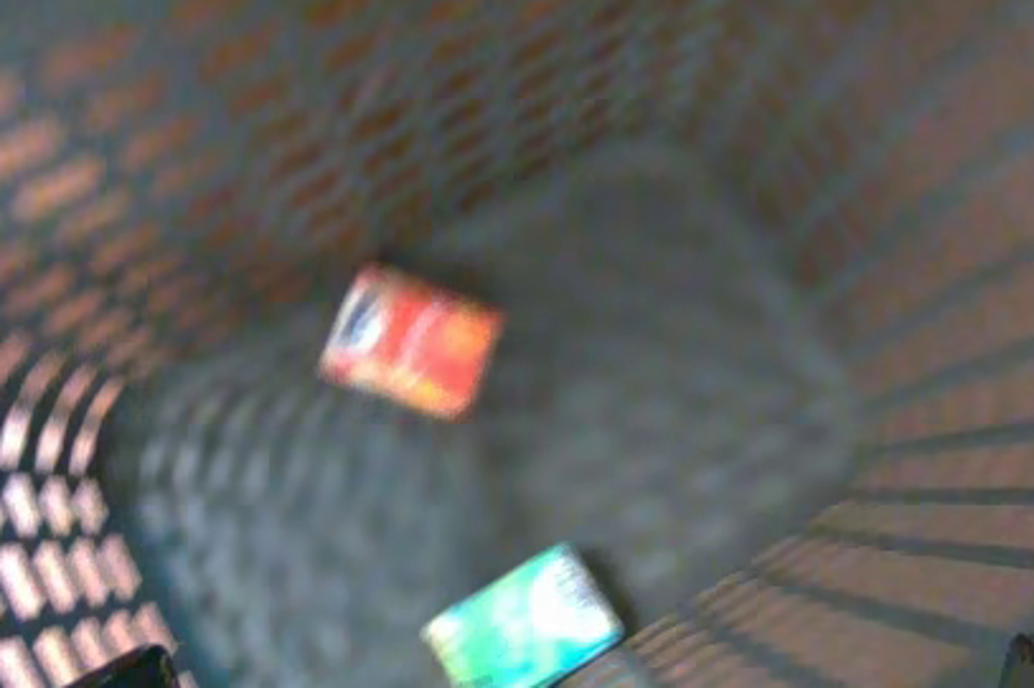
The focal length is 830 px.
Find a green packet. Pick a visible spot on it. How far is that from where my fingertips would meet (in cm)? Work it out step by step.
Where the fingertips would meet: pixel (590, 687), depth ≈ 9.5 cm
Green packet: pixel (534, 625), depth ≈ 38.5 cm
Forward = object depth - fingertip depth = 38.5 - 9.5 = 29.0 cm
Right of the fingertips ≈ -2.9 cm
Down from the fingertips ≈ 7.4 cm
Distance = sqrt(forward^2 + right^2 + down^2) = sqrt(29.0^2 + (-2.9)^2 + 7.4^2) = 30.1 cm
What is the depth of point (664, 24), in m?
0.372
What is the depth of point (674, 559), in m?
0.421
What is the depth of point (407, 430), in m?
0.421
